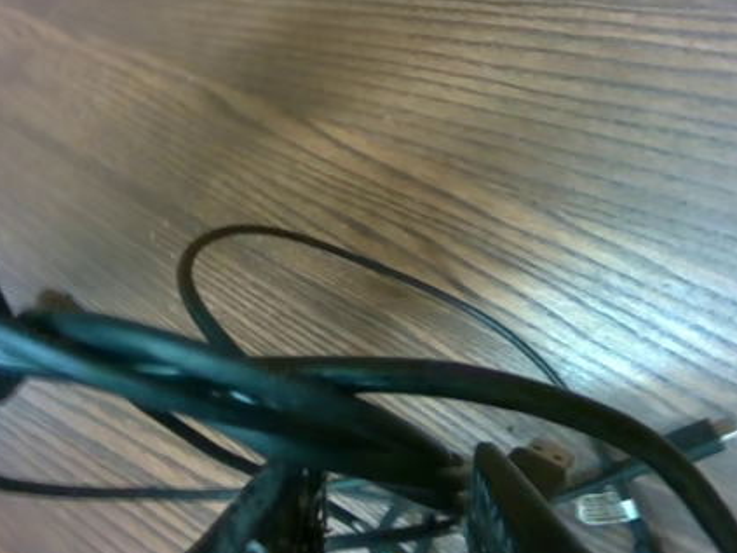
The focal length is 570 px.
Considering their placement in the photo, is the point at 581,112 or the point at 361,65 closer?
the point at 581,112

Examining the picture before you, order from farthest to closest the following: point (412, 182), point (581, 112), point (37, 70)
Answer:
1. point (37, 70)
2. point (412, 182)
3. point (581, 112)

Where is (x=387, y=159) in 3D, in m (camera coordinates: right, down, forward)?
(0.009, -0.055, 0.267)

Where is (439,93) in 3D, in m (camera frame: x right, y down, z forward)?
(0.034, -0.086, 0.262)

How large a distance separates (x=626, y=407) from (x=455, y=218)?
102 millimetres

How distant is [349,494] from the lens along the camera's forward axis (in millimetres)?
242

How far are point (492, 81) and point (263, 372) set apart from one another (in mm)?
213

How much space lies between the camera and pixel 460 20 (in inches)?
10.42

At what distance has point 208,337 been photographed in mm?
294

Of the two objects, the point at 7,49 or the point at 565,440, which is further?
the point at 7,49

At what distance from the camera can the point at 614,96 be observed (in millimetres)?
226

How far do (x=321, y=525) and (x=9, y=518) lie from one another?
12.85 inches

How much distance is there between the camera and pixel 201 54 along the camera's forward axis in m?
0.337

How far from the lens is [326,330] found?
0.264 meters

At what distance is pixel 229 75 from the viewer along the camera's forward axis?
0.323 m

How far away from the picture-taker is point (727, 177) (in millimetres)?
202

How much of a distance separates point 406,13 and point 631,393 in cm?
20.6

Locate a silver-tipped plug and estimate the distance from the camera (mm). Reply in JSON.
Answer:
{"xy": [706, 431], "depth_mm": 188}
